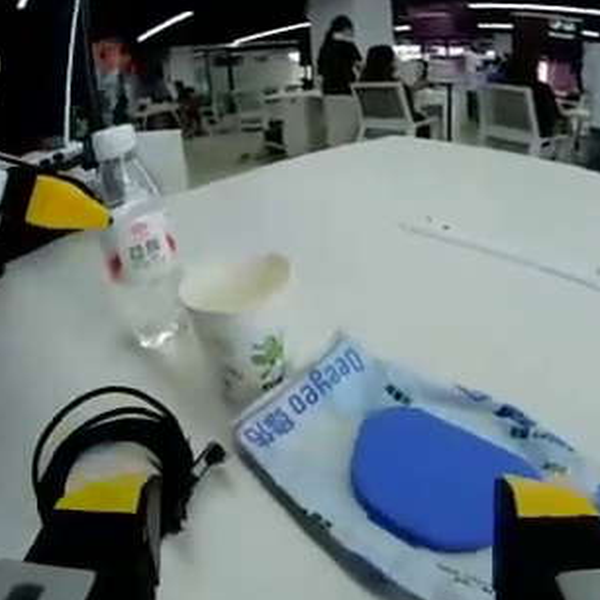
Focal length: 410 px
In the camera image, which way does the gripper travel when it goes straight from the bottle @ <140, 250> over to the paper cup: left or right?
right
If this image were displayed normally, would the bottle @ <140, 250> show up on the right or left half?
left
